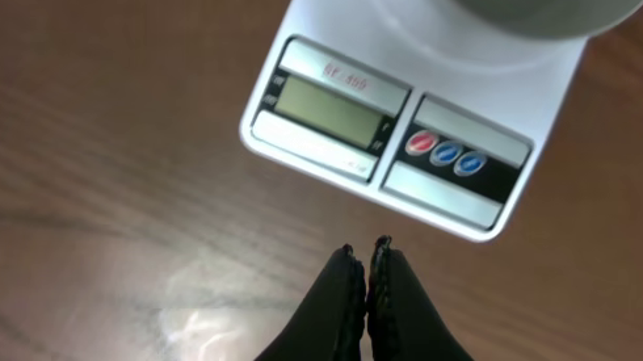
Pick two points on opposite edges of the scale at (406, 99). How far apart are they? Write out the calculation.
Real size ≈ 15.0 cm
Opposite edges: (290, 6), (553, 121)
Apparent size = √((553 - 290)² + (121 - 6)²) = 287 px
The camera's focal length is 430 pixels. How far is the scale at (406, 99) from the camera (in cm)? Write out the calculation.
Depth = focal length × real size / apparent size = 430 × 15.0 / 287 = 22.5 cm
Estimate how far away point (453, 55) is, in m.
0.22
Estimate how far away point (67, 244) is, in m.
0.22
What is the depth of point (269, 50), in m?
0.23
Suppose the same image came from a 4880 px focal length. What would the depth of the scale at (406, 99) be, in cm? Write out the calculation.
Depth = focal length × real size / apparent size = 4880 × 15.0 / 287 = 255.1 cm
